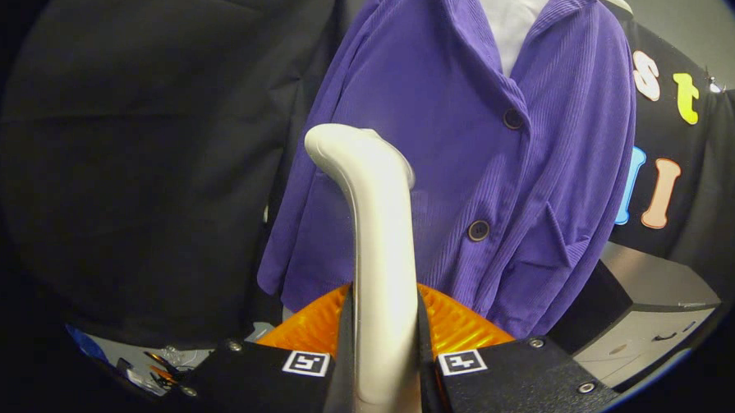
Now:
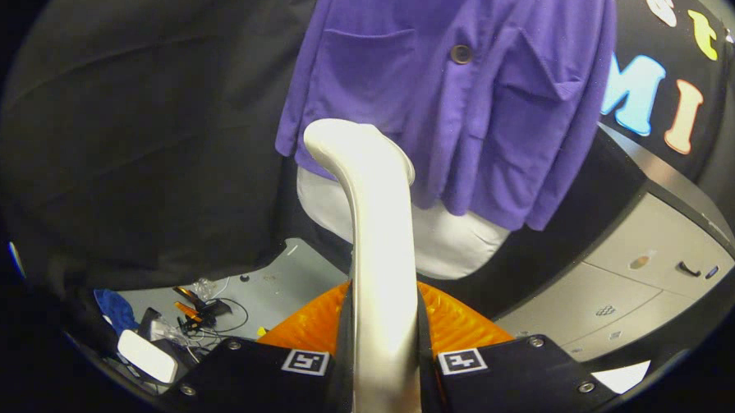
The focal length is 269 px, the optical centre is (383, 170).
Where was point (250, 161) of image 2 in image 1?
[219, 252]
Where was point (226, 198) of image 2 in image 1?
[193, 284]
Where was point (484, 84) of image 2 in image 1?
[499, 261]
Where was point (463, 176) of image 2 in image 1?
hidden
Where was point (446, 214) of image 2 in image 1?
hidden
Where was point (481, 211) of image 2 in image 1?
hidden
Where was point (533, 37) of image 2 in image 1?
[555, 200]
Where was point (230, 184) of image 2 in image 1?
[198, 272]
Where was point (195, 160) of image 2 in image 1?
[163, 246]
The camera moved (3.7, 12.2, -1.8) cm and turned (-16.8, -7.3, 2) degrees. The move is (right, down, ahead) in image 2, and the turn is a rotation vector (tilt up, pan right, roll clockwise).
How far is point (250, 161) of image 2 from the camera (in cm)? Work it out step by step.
Same point in image 1: (219, 252)
Lens distortion: too large to triangulate
Depth by eye ≈ 82.7 cm
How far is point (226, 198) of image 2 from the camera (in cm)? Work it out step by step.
Same point in image 1: (193, 284)
Lens distortion: too large to triangulate
Depth by eye ≈ 83.0 cm
